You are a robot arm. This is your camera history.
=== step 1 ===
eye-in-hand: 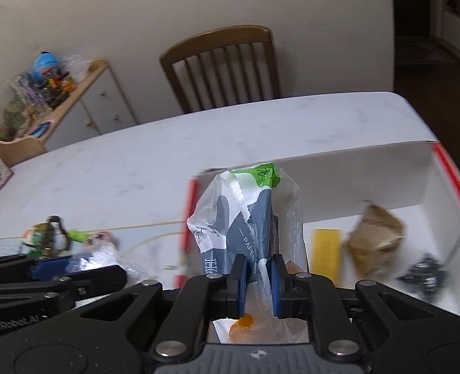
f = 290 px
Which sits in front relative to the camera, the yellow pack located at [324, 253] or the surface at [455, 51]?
The yellow pack located at [324, 253].
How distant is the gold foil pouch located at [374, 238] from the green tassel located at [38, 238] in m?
0.527 m.
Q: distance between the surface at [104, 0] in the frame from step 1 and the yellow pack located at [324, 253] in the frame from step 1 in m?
1.276 m.
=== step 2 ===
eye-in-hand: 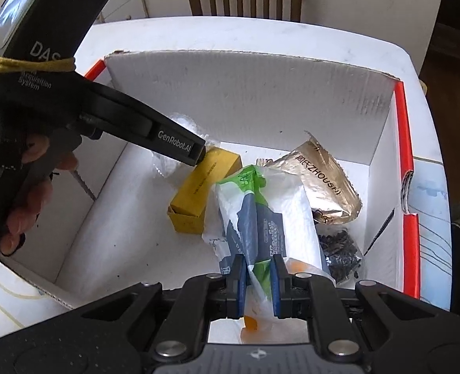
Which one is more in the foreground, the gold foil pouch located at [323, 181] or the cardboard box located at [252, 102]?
The gold foil pouch.
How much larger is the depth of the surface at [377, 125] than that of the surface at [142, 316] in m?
0.160 m.
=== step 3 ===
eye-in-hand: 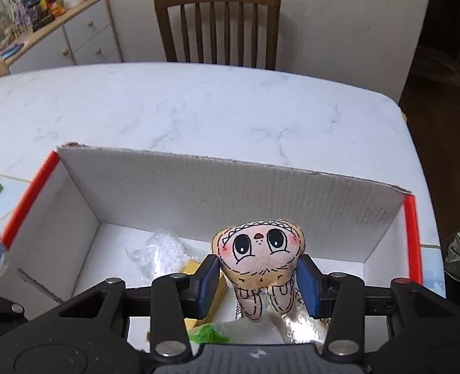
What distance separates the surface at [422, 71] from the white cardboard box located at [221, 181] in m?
2.398 m.
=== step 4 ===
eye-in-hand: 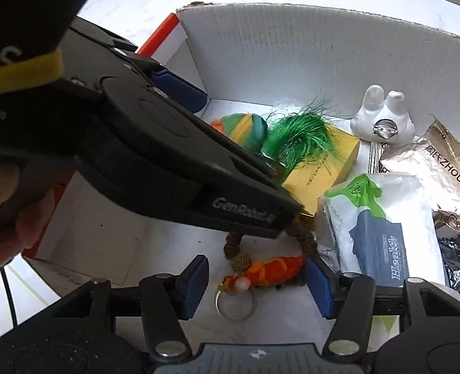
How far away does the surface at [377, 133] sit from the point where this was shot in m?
0.201 m.
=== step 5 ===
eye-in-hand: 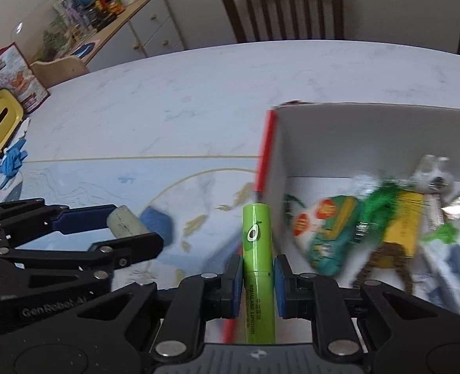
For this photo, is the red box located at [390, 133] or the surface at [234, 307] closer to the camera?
The surface at [234, 307].
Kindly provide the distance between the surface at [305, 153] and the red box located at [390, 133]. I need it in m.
0.094 m.
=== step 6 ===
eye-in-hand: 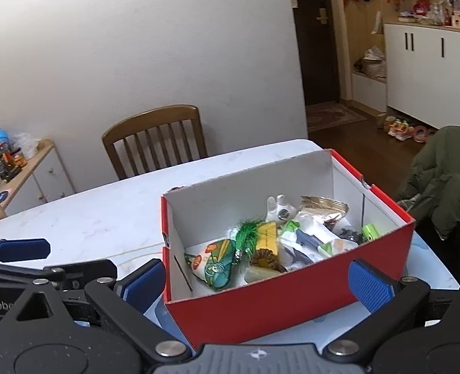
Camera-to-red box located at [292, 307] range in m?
0.294 m.
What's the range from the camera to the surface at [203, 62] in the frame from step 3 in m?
1.089 m.
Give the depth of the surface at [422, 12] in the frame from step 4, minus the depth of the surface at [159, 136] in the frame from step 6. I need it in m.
-1.006 m.
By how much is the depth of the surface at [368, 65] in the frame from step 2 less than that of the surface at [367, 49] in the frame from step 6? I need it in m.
2.192 m.
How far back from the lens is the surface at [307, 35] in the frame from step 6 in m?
2.700 m.
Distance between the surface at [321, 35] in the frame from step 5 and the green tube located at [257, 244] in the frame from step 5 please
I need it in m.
1.110 m.
